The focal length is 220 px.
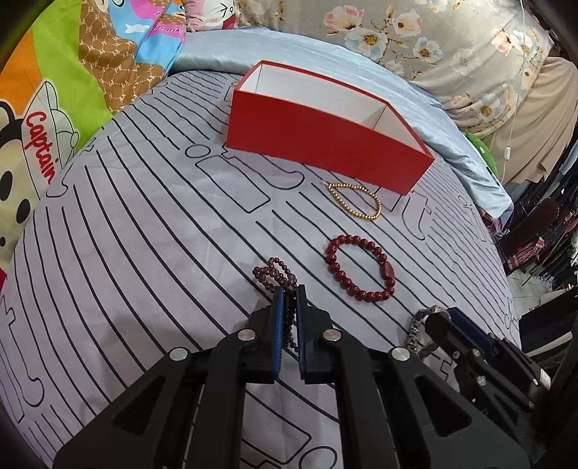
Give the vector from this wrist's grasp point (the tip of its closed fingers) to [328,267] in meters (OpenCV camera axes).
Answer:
(0.030, -0.009, 0.038)

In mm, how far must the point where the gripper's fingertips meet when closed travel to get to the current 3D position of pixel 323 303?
34

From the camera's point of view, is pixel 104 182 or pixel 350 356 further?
pixel 104 182

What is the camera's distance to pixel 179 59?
30.4 cm

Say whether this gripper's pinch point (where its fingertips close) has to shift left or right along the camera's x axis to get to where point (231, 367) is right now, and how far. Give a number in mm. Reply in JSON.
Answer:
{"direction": "left", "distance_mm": 18}

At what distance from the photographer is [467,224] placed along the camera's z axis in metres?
0.284

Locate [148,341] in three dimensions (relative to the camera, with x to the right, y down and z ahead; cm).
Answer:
(-8.4, 6.4, 10.1)

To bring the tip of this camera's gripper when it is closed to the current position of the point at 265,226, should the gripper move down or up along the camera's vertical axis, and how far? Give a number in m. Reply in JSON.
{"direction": "up", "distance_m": 0.041}

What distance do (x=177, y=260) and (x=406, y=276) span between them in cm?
19.2

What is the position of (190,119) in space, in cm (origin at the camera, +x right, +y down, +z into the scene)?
(-12.0, -14.0, 22.5)

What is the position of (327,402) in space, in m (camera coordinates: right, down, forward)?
(0.024, 0.106, 0.109)

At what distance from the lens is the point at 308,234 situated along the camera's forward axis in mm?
180

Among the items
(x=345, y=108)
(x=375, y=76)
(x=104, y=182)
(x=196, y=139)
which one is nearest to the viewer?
(x=104, y=182)

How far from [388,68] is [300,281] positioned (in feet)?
4.321

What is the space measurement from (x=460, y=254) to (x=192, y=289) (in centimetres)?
31.0

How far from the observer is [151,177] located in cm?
16.4

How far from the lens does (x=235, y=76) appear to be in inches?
13.53

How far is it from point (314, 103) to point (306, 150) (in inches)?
7.00

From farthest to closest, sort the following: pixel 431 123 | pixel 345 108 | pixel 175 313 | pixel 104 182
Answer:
pixel 431 123, pixel 345 108, pixel 104 182, pixel 175 313

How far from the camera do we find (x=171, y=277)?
0.128 meters

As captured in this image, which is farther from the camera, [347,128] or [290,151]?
[290,151]

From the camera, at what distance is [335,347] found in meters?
0.070

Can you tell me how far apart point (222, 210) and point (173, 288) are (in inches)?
2.81

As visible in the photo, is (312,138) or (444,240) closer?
(312,138)

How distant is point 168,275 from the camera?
5.05 inches

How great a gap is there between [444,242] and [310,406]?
0.244 meters

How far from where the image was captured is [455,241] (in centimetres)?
24.4
